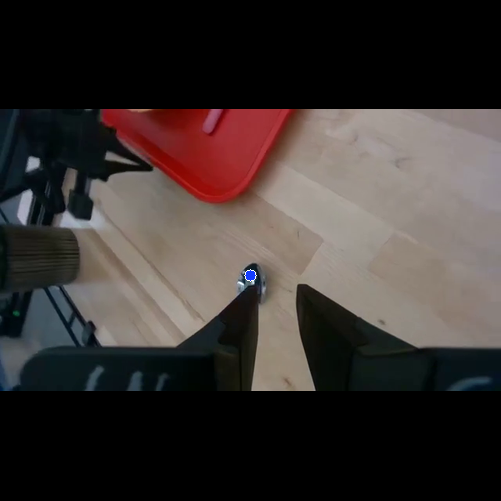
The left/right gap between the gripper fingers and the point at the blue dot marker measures 0.011 m left.
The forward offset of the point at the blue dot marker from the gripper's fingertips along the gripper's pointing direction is 0.175 m.
